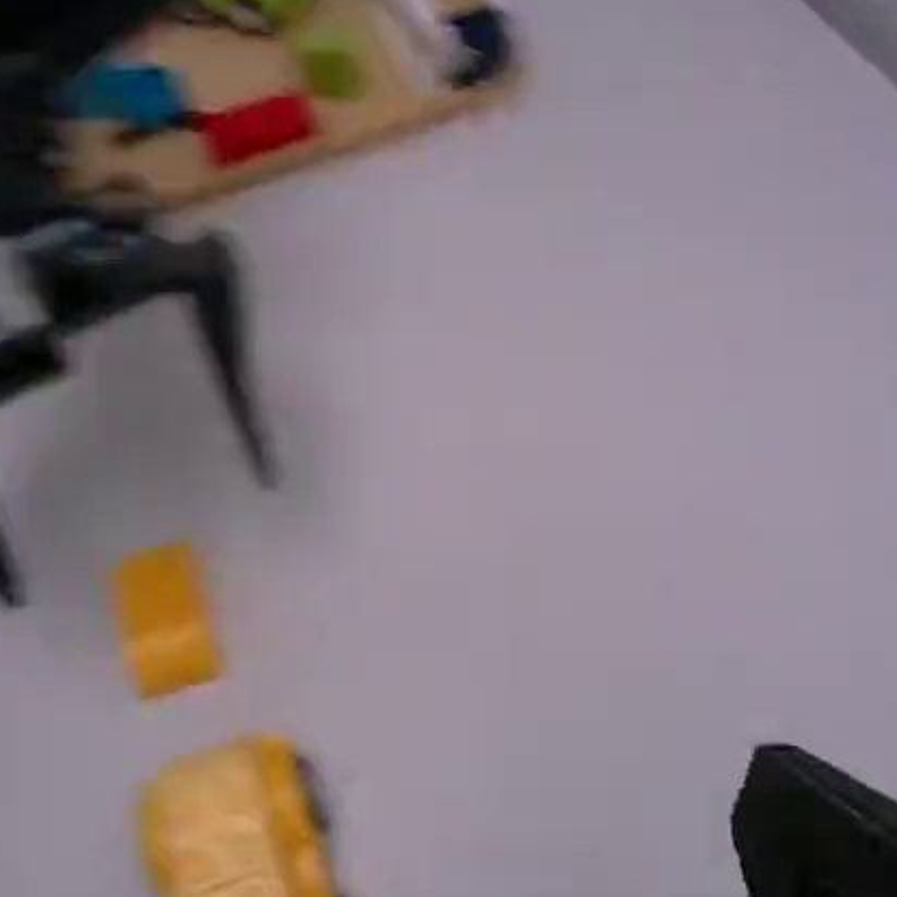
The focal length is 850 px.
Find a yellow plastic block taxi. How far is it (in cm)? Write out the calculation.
Location: (232, 813)
Edges: (158, 888), (327, 863)
Span in pixels = √((327 − 158)² + (888 − 863)²) = 171 px
Physical span ≈ 5.4 cm
Depth = focal length × physical span ÷ span in pixels = 850 × 5.4 ÷ 171 = 26.8 cm
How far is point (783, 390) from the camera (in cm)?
36.7
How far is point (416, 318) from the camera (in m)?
0.42
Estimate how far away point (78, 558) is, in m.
0.37
